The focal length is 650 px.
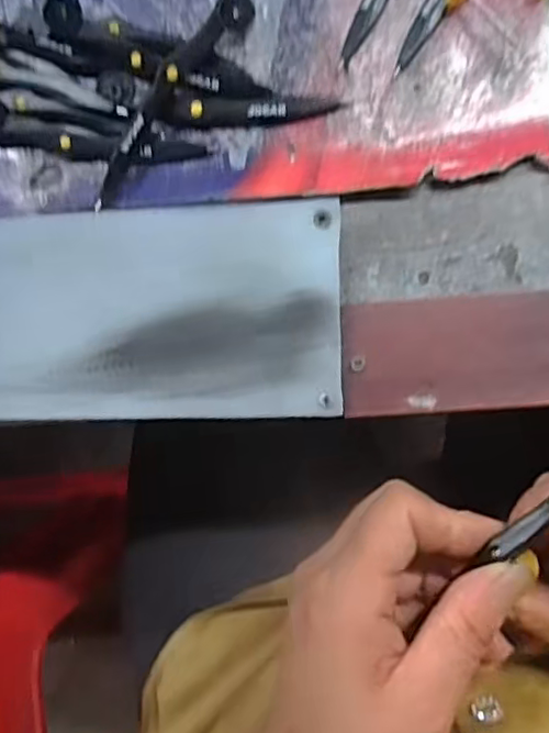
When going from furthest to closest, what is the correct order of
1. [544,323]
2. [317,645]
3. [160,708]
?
1. [160,708]
2. [544,323]
3. [317,645]

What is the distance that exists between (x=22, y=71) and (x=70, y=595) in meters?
0.460

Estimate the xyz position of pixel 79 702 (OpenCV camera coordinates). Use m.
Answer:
(-0.270, 0.464, 0.937)

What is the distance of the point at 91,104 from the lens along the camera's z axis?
11.55 inches

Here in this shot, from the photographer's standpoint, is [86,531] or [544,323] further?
[86,531]

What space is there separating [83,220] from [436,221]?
161mm

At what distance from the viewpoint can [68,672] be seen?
93.0 cm

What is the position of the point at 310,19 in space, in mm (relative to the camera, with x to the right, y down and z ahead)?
(17, -161, 293)

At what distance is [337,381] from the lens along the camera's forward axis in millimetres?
287

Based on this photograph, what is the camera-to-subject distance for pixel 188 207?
0.969ft

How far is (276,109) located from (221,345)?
0.110m

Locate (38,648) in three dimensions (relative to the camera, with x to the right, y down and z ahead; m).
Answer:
(-0.190, 0.227, 0.544)

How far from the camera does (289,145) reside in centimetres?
29.4

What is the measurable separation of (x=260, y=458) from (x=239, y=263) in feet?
0.756

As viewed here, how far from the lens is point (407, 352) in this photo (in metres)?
0.289

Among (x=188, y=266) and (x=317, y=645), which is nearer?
(x=317, y=645)

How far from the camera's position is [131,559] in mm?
475

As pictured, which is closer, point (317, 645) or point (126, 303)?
point (317, 645)

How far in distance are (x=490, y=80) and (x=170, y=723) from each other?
1.291ft

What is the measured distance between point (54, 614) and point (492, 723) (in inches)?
16.23

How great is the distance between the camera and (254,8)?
11.58 inches

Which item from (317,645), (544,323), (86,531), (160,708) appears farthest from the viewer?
(86,531)

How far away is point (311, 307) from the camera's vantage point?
0.945 ft
